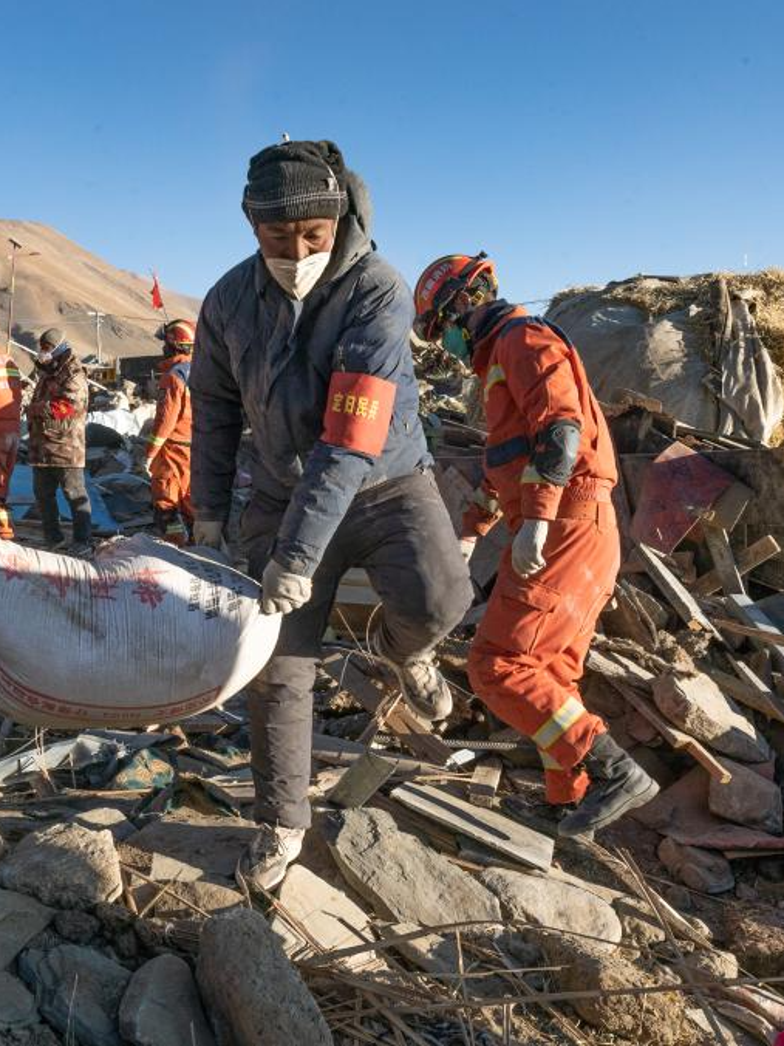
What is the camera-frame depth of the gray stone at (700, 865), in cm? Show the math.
Opposite edges: (657, 854), (735, 882)
Actual size across the view ≈ 33.7 cm
Size in pixels = √((735 − 657)² + (882 − 854)²) = 83 px
Focal length ≈ 880 px
Depth = focal length × actual size / size in pixels = 880 × 33.7 / 83 = 357.3 cm
